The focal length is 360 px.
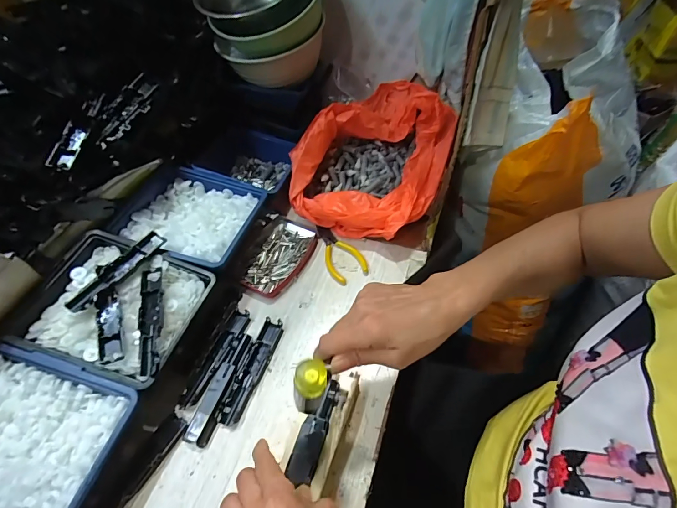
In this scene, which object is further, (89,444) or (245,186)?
(245,186)

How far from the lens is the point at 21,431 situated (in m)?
0.327

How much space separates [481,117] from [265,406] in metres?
0.470

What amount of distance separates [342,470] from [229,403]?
0.133m

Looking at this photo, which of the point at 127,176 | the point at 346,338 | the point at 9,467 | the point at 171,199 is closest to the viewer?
the point at 346,338

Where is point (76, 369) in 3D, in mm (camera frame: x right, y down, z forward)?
(-253, 111, 351)

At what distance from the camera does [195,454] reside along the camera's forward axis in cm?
36.0

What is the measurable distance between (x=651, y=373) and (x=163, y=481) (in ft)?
1.322

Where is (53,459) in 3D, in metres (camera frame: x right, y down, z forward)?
(-0.250, 0.181, 0.320)

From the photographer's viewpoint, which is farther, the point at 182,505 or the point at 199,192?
the point at 199,192

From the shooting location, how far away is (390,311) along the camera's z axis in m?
0.281

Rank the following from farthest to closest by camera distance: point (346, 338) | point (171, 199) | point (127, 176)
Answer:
1. point (171, 199)
2. point (127, 176)
3. point (346, 338)

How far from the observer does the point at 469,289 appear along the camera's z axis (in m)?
0.302

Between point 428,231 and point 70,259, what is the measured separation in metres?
0.438

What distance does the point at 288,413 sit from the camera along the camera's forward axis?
0.377m

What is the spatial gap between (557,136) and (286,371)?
1.386ft

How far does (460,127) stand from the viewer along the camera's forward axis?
0.499 meters

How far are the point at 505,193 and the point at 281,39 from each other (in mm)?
380

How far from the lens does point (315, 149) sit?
51.3 cm

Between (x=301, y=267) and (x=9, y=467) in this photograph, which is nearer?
(x=9, y=467)

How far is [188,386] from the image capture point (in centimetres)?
39.7

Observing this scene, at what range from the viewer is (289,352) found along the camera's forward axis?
1.385 feet

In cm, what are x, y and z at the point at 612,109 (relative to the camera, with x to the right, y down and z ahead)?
(45.4, -24.0, 60.4)
